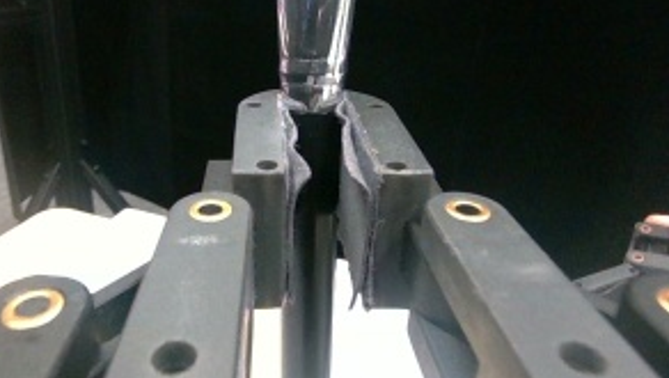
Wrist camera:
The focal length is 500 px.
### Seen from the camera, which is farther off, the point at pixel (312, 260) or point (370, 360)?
Point (370, 360)

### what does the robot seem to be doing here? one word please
gripping

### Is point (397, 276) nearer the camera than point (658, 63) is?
Yes

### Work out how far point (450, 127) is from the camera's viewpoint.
1056 mm

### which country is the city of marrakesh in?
marrakesh is in morocco.

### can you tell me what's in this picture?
a dark gray robot gripper with fabric-like padding on its jaws is holding a slim upright object with a shiny silvery upper part and a dark lower part, against a mostly black background.

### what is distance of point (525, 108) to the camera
1006 mm

